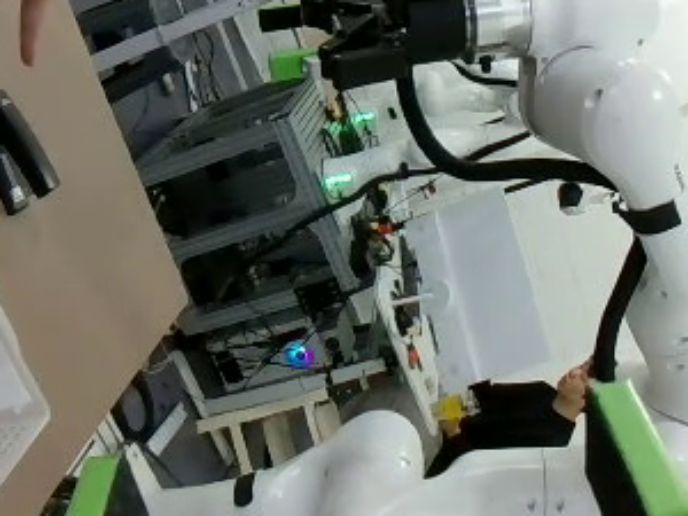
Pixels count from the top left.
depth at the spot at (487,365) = 2.86 m.
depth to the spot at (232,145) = 2.49 m.
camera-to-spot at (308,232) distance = 2.82 m.
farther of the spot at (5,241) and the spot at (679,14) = The spot at (679,14).
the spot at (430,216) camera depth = 2.78 m.
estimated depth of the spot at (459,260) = 2.76 m.
